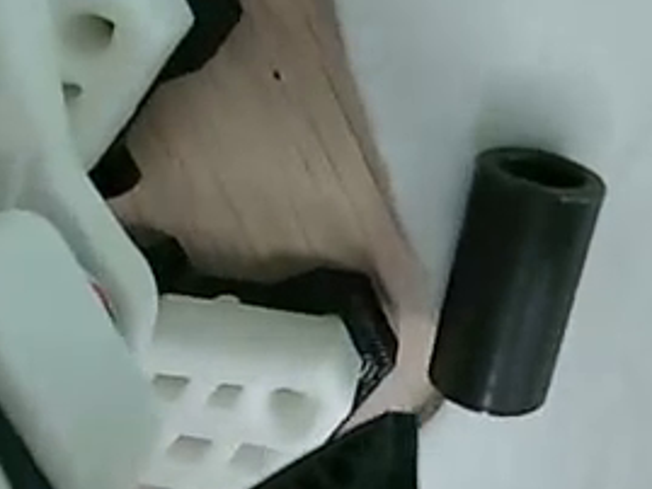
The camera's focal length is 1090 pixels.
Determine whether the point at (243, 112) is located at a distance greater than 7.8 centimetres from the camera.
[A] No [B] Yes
B
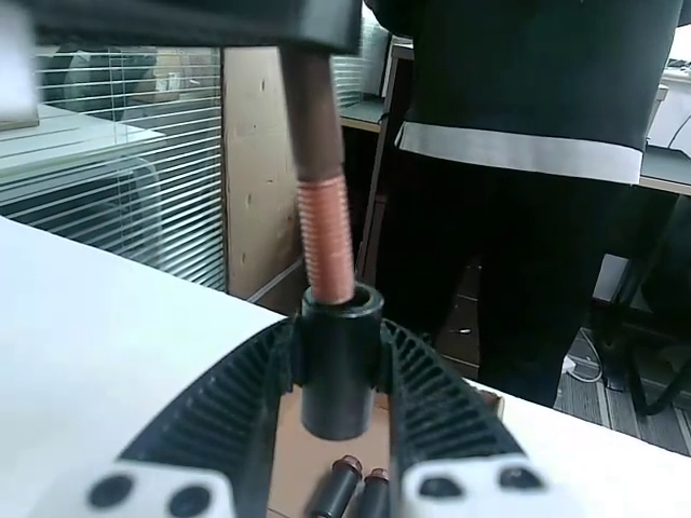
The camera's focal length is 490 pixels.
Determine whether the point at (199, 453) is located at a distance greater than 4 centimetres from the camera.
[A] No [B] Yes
B
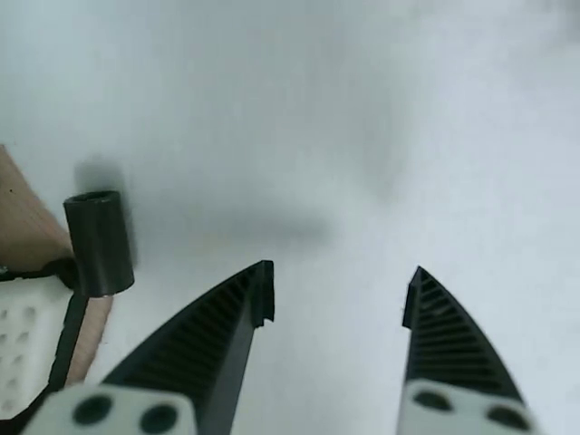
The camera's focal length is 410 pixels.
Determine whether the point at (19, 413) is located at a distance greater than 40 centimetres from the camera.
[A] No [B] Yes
A
